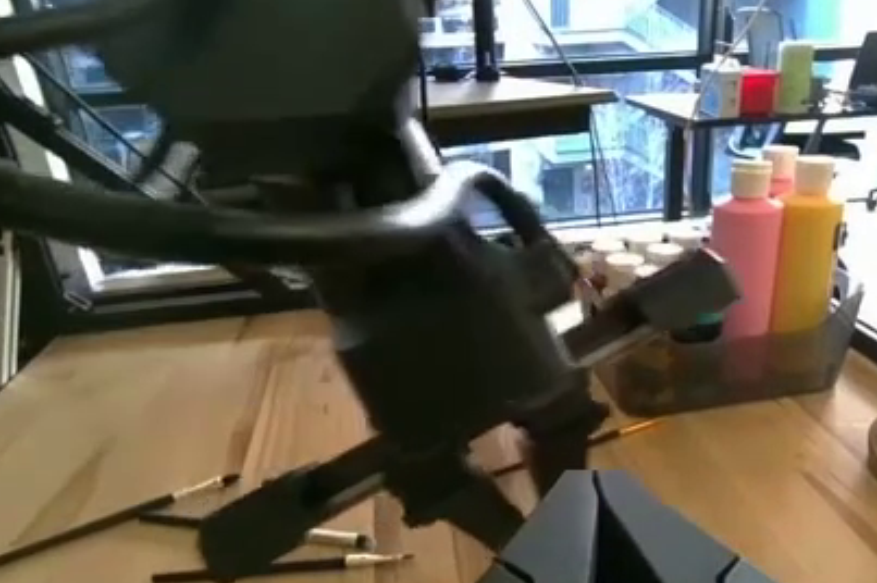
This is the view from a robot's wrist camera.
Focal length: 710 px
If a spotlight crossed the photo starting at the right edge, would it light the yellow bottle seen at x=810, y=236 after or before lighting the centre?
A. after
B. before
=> B
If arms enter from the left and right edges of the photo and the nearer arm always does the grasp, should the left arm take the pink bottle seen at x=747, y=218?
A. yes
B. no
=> B
